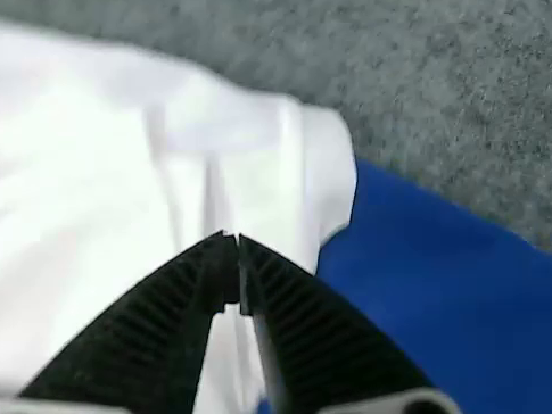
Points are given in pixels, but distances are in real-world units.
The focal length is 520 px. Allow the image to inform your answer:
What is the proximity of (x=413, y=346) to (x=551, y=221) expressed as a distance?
0.284 ft

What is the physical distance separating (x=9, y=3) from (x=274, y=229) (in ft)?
0.40

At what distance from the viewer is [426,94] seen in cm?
20.9

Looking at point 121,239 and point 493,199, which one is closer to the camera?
point 121,239

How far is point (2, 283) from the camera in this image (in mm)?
190

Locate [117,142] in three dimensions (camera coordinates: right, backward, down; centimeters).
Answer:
(-5.7, -18.5, -2.3)

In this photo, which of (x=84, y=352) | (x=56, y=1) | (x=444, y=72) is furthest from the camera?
(x=444, y=72)

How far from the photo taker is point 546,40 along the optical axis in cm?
21.4

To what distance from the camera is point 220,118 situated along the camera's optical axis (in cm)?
18.6

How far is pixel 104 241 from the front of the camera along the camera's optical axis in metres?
0.19

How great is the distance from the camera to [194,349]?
0.337 feet

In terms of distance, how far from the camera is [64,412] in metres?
0.08

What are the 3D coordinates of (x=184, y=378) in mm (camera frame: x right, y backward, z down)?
(-17, -96, 31)

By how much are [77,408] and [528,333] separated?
0.19 m

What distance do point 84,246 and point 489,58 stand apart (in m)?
0.18

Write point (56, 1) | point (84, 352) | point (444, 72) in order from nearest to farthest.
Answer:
point (84, 352)
point (56, 1)
point (444, 72)

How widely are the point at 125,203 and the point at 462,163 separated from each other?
0.14 metres

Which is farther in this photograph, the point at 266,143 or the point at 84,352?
the point at 266,143

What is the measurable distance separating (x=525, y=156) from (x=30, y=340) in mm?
212

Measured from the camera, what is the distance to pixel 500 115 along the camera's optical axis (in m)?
0.22

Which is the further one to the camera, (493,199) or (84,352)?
(493,199)

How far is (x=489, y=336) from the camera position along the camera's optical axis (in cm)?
21.2

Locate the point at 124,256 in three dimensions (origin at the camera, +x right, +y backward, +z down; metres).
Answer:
(-0.056, -0.192, 0.018)
